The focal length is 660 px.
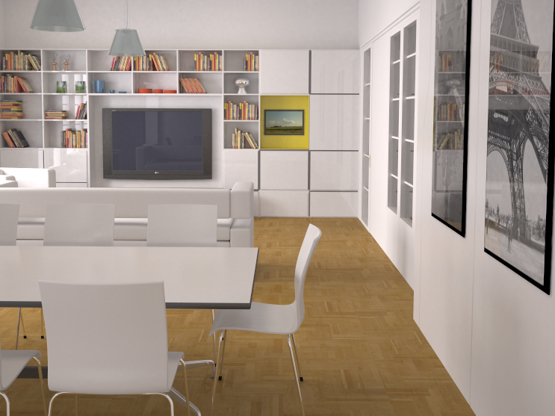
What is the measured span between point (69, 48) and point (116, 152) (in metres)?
1.74

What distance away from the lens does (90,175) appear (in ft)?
32.4

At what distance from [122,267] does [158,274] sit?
0.90 feet

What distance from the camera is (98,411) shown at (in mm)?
3525

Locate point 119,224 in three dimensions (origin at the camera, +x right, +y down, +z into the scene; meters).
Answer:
(-1.45, 0.15, 6.11)

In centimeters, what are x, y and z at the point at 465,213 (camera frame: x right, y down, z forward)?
(103, 3, 366)

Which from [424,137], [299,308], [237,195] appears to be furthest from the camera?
[237,195]

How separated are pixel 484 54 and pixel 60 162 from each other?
25.5 feet

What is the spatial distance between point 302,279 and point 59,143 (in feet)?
25.2

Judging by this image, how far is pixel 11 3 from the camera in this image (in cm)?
983

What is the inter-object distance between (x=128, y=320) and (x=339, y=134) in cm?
748

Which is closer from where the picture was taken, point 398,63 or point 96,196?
point 96,196

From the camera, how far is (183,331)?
4784mm

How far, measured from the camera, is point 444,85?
4033 millimetres

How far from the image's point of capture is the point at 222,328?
3.36 metres

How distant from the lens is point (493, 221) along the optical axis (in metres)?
3.13

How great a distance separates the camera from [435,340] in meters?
4.41

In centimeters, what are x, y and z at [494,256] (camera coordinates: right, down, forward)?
(102, 23, 315)

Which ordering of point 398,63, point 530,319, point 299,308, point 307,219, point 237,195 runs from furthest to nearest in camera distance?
point 307,219 → point 398,63 → point 237,195 → point 299,308 → point 530,319

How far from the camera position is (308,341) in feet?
15.1

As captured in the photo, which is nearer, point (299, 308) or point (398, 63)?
point (299, 308)

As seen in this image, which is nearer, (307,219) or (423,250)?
(423,250)

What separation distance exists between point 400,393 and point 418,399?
0.12 metres
